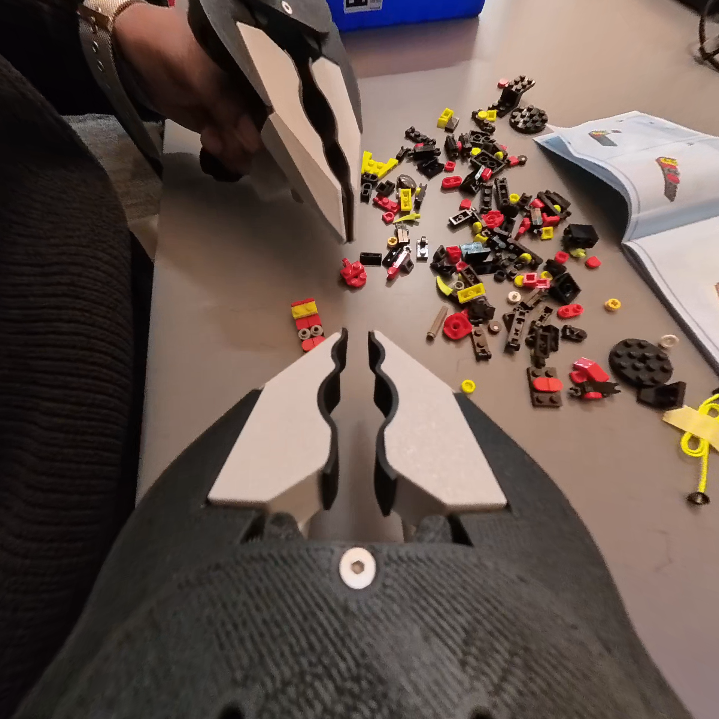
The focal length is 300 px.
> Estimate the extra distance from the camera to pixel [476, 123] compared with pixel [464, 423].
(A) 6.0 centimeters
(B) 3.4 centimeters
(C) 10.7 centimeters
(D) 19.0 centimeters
D
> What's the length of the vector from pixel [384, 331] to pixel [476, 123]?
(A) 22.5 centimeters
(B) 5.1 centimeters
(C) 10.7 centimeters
A
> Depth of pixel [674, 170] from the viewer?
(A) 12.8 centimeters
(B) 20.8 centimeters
B
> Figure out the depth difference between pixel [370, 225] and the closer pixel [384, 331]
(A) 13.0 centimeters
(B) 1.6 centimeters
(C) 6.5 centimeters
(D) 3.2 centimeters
D
